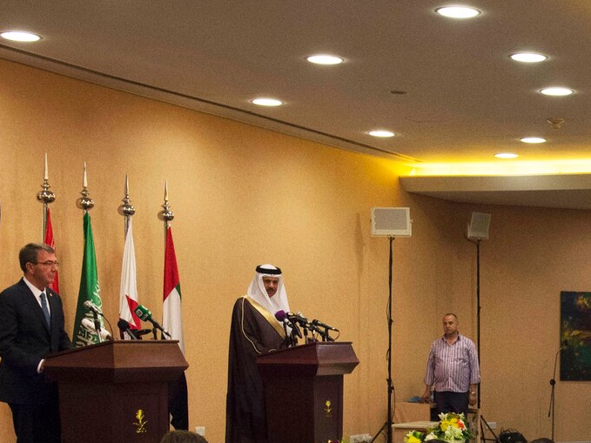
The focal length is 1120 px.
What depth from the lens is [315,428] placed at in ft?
23.8

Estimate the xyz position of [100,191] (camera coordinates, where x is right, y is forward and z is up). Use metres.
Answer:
(-1.61, 9.39, 0.25)

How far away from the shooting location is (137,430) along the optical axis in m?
5.96

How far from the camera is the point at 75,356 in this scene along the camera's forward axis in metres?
5.92

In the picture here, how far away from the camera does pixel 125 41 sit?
7964 mm

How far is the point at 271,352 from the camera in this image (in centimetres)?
747

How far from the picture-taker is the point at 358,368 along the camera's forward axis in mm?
12790

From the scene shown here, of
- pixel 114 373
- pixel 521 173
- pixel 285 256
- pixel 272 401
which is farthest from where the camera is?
pixel 521 173

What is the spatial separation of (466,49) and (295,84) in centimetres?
191

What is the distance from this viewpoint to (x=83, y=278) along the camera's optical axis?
28.8ft

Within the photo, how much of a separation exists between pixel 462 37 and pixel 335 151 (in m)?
5.28

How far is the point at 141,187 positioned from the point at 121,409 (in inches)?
165

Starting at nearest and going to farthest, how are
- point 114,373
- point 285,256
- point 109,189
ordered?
1. point 114,373
2. point 109,189
3. point 285,256

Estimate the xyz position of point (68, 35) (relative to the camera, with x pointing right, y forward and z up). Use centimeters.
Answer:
(-155, 783, 128)

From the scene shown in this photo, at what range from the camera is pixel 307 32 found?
754 cm

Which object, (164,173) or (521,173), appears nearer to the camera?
(164,173)

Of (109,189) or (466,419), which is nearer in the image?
(109,189)

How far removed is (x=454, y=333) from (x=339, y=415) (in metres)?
5.60

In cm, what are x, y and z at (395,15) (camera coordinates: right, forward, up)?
(62, 700, 128)

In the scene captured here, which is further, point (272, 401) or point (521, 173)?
point (521, 173)

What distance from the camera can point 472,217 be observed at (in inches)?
581

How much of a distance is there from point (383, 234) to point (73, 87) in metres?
4.88

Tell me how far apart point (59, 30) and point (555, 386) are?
33.7ft
